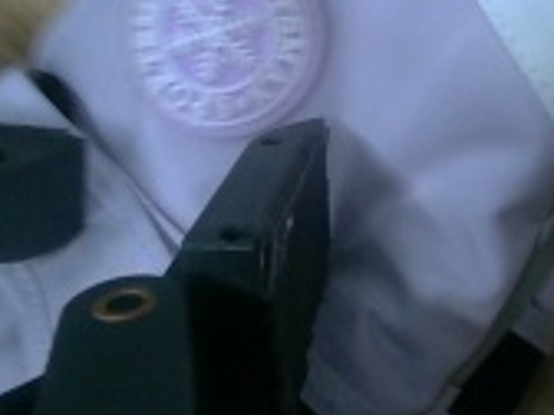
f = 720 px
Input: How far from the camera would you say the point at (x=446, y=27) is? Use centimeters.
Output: approximately 10.3 centimeters
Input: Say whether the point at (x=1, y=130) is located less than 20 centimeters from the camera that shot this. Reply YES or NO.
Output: YES
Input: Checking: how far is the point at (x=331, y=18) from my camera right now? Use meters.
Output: approximately 0.097 meters
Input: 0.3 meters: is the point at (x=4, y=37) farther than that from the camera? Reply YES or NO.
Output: NO
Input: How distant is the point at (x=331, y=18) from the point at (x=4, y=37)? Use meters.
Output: approximately 0.154 meters
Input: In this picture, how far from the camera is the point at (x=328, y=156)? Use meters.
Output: approximately 0.098 meters
